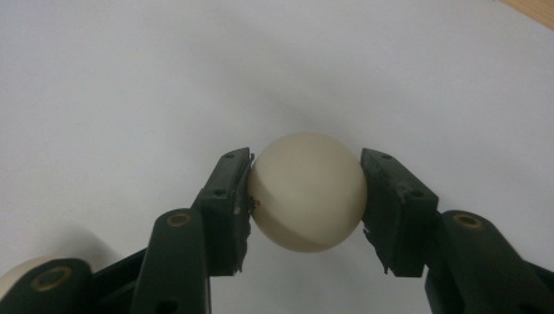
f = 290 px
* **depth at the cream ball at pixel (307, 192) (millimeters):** 80
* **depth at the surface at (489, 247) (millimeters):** 58
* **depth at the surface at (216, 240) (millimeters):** 73
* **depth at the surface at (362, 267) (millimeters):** 163
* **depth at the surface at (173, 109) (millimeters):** 177
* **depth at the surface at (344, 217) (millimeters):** 84
